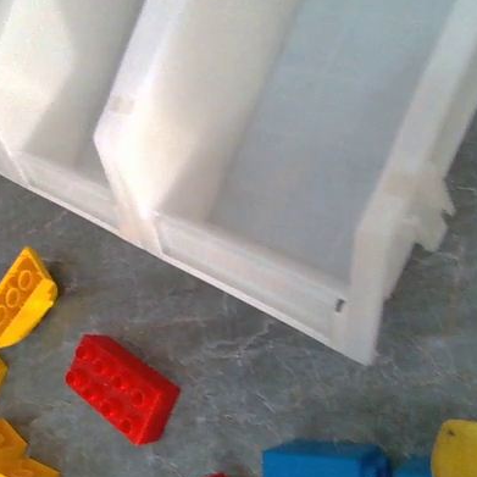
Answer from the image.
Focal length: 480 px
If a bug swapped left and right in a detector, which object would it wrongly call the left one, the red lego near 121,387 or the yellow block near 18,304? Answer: The red lego.
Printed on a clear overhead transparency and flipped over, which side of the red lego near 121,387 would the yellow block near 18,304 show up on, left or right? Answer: Right.
